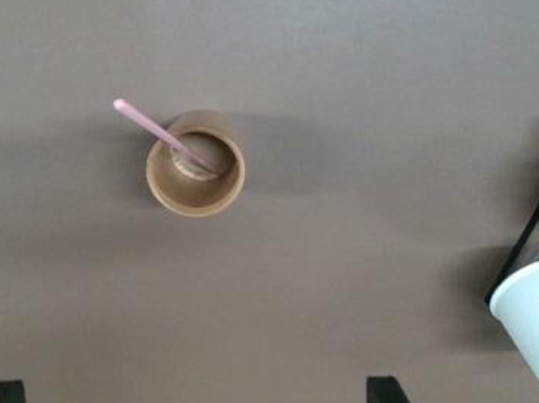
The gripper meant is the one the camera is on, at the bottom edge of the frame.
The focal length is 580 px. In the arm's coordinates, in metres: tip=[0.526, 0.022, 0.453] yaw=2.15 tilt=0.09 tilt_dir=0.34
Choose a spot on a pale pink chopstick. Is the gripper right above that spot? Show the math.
Pale pink chopstick: pixel (161, 133)
Where the gripper would land: (231, 142)
Gap right in the image ≈ -0.051 m
Gap up in the image ≈ 0.030 m
Image right, in the arm's axes = (cos(yaw), sin(yaw)) = (cos(2.15), sin(2.15)) = (-0.547, 0.837)
Image up, in the arm's axes = (-sin(yaw), cos(yaw)) = (-0.837, -0.547)
Move = gap right · image right + gap up · image up = -0.051 · (-0.547, 0.837) + 0.030 · (-0.837, -0.547) = (0.003, -0.059) m
Target = tip + move = (0.526, 0.022) + (0.003, -0.059) = (0.529, -0.037) m
Distance to move = √(0.003² + (-0.059)²) = 0.059 m
Lined up (within 0.02 m)? 0.059 ≥ 0.02, so no
